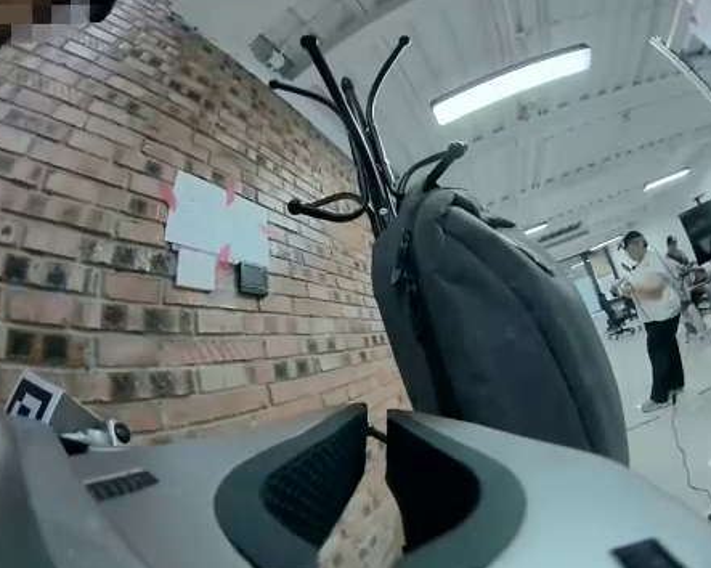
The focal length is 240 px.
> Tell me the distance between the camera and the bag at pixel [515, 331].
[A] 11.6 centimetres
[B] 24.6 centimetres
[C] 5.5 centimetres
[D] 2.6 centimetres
A
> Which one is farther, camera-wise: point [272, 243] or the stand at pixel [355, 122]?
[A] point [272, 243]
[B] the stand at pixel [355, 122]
A
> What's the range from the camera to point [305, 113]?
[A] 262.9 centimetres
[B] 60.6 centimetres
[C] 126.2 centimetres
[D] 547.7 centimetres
C
